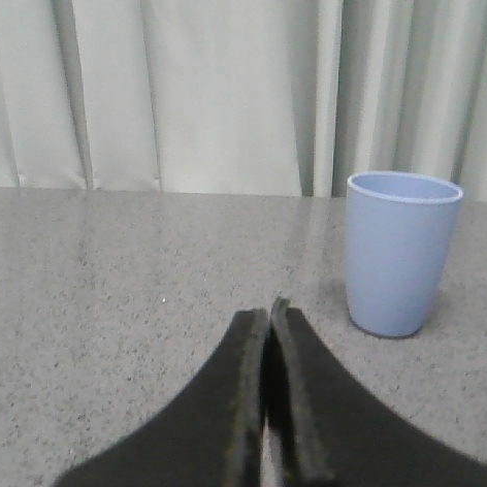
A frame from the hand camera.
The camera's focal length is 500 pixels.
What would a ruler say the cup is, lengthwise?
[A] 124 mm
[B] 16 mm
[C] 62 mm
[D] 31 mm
A
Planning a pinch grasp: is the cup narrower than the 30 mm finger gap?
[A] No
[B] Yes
A
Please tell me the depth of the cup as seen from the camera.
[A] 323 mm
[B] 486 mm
A
